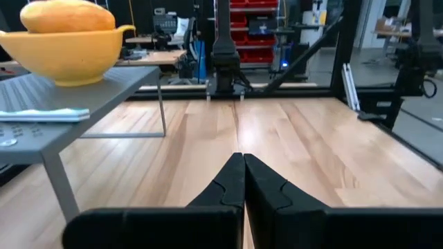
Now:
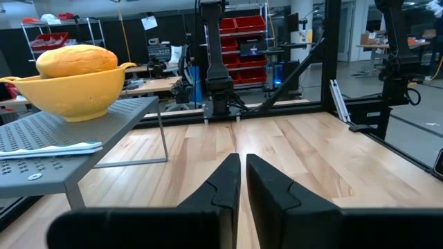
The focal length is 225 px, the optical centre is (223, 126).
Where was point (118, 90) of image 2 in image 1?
[114, 54]
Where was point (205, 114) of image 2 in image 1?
[207, 90]
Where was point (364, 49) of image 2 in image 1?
[378, 36]
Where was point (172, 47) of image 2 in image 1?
[179, 19]
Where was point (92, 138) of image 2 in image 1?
[81, 106]
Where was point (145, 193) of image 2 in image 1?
[140, 167]
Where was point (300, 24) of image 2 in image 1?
[315, 4]
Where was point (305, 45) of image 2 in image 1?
[317, 27]
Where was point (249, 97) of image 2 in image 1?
[254, 77]
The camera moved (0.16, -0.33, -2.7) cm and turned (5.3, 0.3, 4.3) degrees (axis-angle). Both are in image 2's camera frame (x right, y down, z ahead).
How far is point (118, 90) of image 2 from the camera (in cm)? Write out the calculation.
Same point in image 1: (114, 54)
Lens distortion: small
Corrected for the turn = (114, 54) rotated by (-5.3, -0.3, -4.3) degrees = (111, 84)
Disparity in x = 111 - 118 = -7 px, too small to triangulate
Estimated depth: about 36.3 cm
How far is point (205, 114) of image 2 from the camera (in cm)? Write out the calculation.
Same point in image 1: (207, 90)
Lens distortion: small
Corrected for the turn = (207, 90) rotated by (-5.3, -0.3, -4.3) degrees = (204, 112)
Disparity in y = 112 - 114 = -2 px, too small to triangulate
Estimated depth: about 78.5 cm
